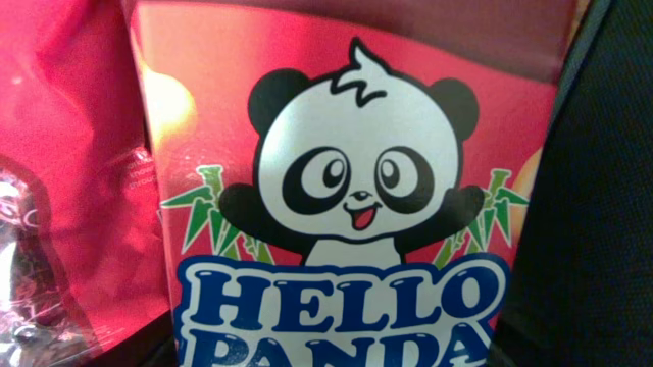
Estimate depth: the surface at 446,290. Give it in meters. 0.059 meters
how far the surface at 301,152 from the surface at 220,148
Give it in meters. 0.013 meters
How far off is the surface at 220,148 from whoever took this picture? Give it in meters. 0.052 meters
Range to the surface at 231,56? Give it in meters. 0.050 meters
What depth would a depth sensor at the camera report for the surface at 350,269? Give it in meters. 0.056 meters
